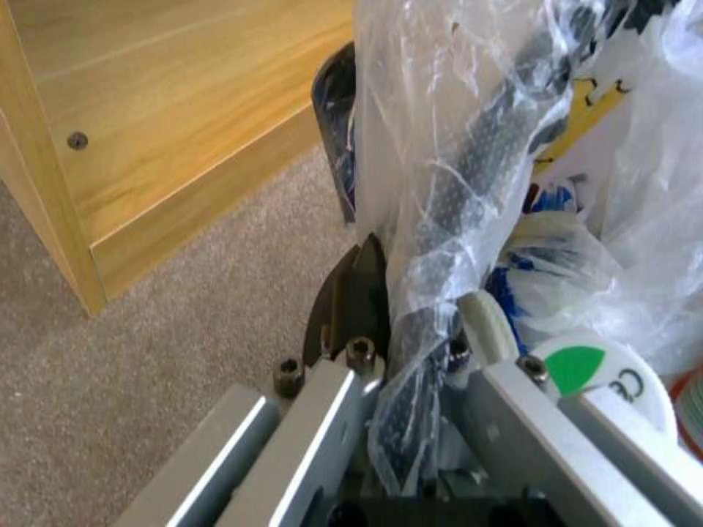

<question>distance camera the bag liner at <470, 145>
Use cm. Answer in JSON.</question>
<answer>{"answer_cm": 9.7}</answer>
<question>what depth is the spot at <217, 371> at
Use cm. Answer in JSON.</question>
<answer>{"answer_cm": 36.6}</answer>
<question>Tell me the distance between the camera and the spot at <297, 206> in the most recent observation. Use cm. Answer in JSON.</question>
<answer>{"answer_cm": 47.2}</answer>
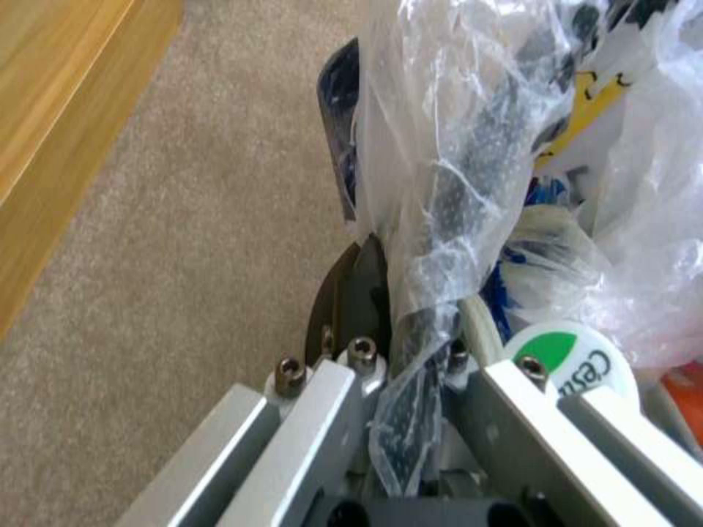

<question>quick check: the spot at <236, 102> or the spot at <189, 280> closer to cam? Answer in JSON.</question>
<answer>{"answer": "spot at <189, 280>"}</answer>
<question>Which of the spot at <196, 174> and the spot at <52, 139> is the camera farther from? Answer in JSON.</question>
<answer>{"answer": "spot at <196, 174>"}</answer>
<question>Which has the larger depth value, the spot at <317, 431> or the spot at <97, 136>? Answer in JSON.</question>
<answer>{"answer": "spot at <97, 136>"}</answer>
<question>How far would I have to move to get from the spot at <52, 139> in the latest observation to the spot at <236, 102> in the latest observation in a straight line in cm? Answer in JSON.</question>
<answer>{"answer_cm": 23.1}</answer>
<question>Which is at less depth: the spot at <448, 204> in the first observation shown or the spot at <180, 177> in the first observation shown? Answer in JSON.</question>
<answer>{"answer": "spot at <448, 204> in the first observation shown"}</answer>
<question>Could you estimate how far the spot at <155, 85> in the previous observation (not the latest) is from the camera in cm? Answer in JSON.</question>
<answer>{"answer_cm": 35.3}</answer>
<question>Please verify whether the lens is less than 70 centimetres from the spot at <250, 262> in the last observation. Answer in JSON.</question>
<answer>{"answer": true}</answer>
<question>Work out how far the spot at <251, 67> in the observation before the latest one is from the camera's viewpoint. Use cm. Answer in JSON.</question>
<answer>{"answer_cm": 41.2}</answer>
